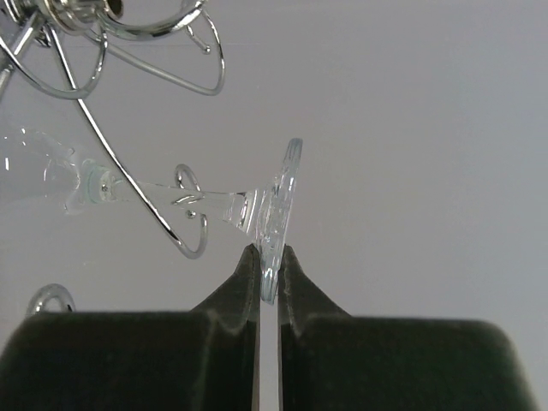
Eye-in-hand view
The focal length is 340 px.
<question>Pixel x=303, y=300 closer than 20 cm to the lens?</question>
<answer>yes</answer>
<question>Pixel x=305, y=223 closer than 50 cm to the lens?</question>
<answer>yes</answer>
<question>Pixel x=36, y=252 closer than 20 cm to the lens?</question>
<answer>no</answer>
<question>Pixel x=158, y=227 closer than 30 cm to the lens?</question>
<answer>no</answer>
